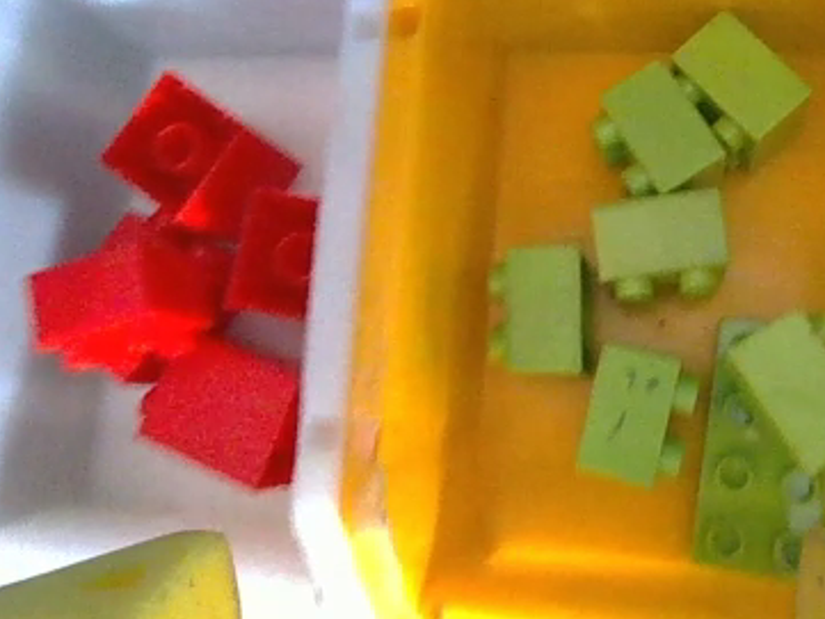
<question>In a 1x2 grid whose cells are indexed by increasing x, which cell contains the red studded square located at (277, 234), column 0 or column 1?</question>
<answer>Column 0</answer>
<question>If the red studded square is the target, which direction of camera turn would worsen the aim, left or right?</question>
<answer>Right</answer>
<question>If the image were rotated 180 degrees, which side would the light green brick located at (743, 85) be on, right or left?</question>
<answer>Left</answer>
<question>If the gripper slid straight sideways into the light green brick located at (743, 85), which side of the light green brick located at (743, 85), as the camera sees it, would take the hit, right or left?</question>
<answer>Left</answer>
